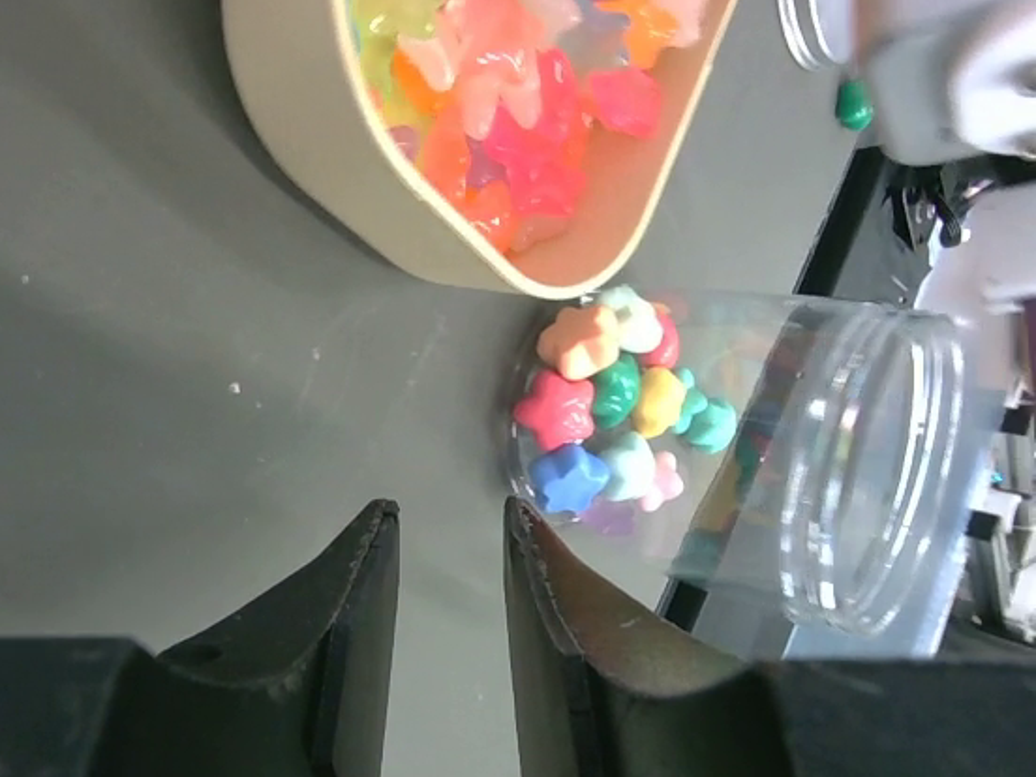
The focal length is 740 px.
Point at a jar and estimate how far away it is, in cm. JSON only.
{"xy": [830, 505], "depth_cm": 16.2}
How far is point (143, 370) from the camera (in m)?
0.142
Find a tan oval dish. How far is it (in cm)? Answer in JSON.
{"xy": [291, 53], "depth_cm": 12.0}
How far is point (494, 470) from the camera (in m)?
0.222
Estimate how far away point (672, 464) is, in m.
0.201
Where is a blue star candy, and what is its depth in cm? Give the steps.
Position in the image: (567, 475)
Opposite edges: (535, 495), (604, 464)
Apparent size = sqrt((604 - 535)^2 + (495 - 464)^2) = 76 px
True size: about 2.2 cm
Depth = focal length * true size / apparent size = 740 * 2.2 / 76 = 21.4 cm
